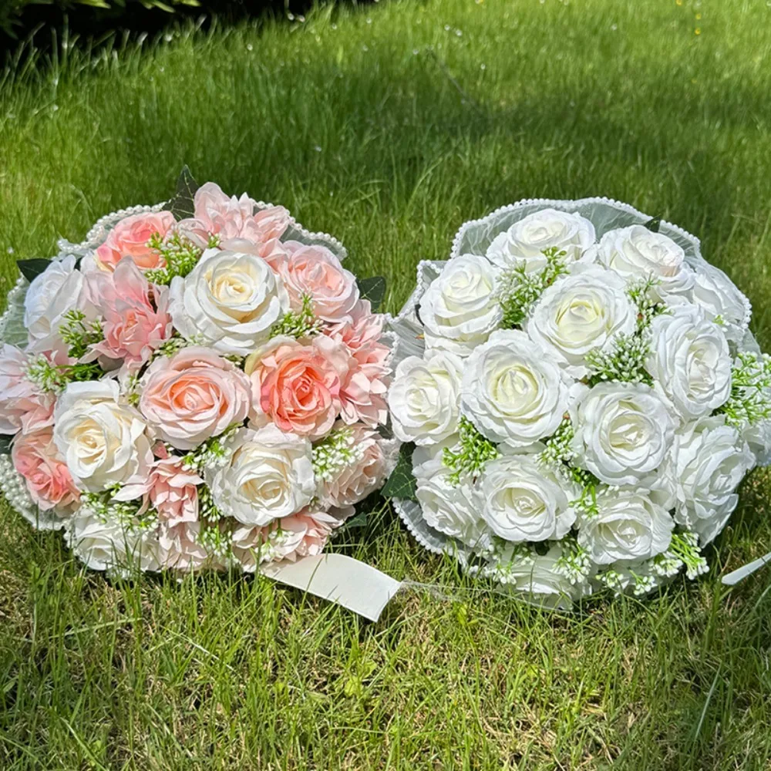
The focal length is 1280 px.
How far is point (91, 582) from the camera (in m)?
0.87
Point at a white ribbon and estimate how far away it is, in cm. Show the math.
Position in the image: (338, 582)
Edge pixels: (266, 565), (392, 596)
Size in the image = √((392 − 266)² + (596 − 565)²) = 130 px
Physical size ≈ 8.6 cm
Depth = focal length × physical size ÷ size in the image = 1280 × 8.6 ÷ 130 = 84.7 cm
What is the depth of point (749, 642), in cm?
83.0
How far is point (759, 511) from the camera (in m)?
0.95
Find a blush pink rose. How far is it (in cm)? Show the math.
Position in the image: (129, 315)
Edge pixels: (121, 260), (137, 369)
Size in the image = √((137 − 121)² + (369 − 260)²) = 110 px
Physical size ≈ 7.1 cm
Depth = focal length × physical size ÷ size in the image = 1280 × 7.1 ÷ 110 = 82.6 cm
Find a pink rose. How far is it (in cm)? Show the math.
Position in the image: (193, 396)
Edge pixels: (139, 405), (250, 387)
Size in the image = √((250 − 139)² + (405 − 387)²) = 112 px
Physical size ≈ 7.1 cm
Depth = focal length × physical size ÷ size in the image = 1280 × 7.1 ÷ 112 = 81.1 cm
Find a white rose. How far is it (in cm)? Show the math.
Position in the image: (708, 474)
Edge pixels: (701, 543), (715, 415)
Size in the image = √((715 − 701)² + (543 − 415)²) = 129 px
Physical size ≈ 8.3 cm
Depth = focal length × physical size ÷ size in the image = 1280 × 8.3 ÷ 129 = 82.4 cm
